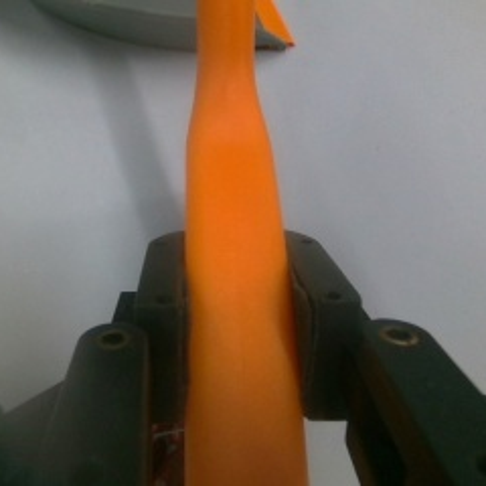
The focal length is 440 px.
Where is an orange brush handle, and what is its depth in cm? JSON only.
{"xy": [244, 412], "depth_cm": 7.4}
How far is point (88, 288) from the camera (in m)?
0.158
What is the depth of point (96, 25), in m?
0.207
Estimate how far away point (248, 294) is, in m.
0.084
